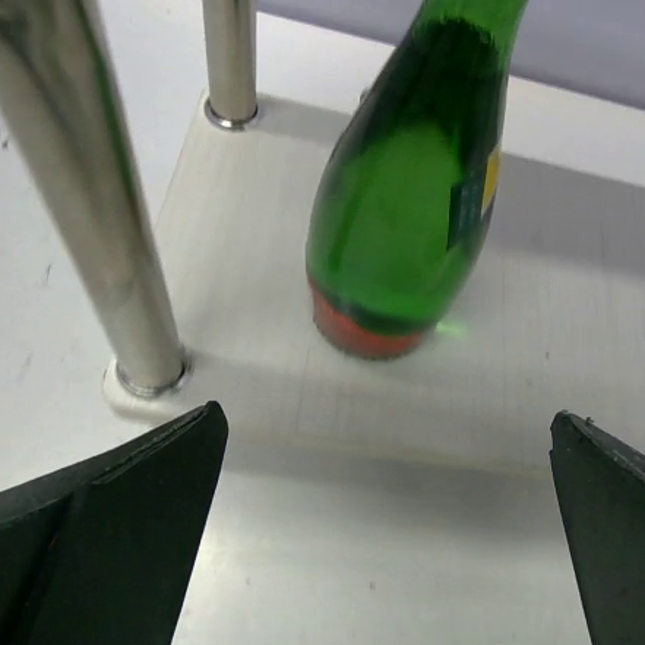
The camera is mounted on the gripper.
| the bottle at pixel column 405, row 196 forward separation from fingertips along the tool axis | 0.073 m |
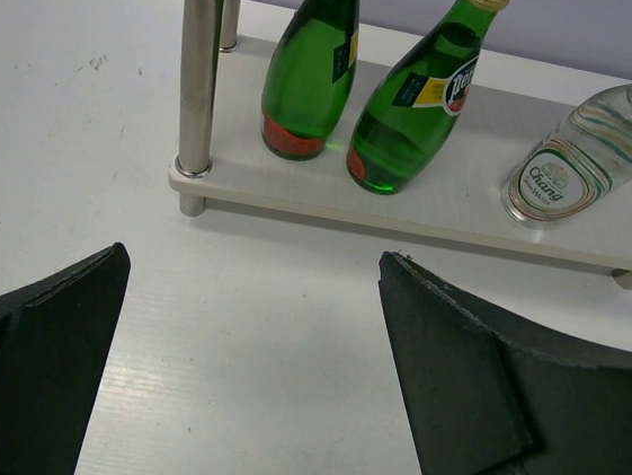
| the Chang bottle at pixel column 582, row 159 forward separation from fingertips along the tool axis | 0.154 m |
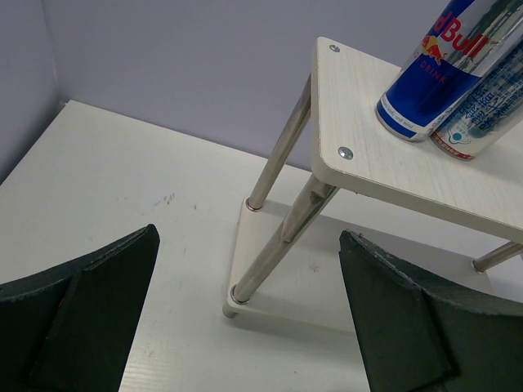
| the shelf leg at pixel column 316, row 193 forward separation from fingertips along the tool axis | 0.084 m |
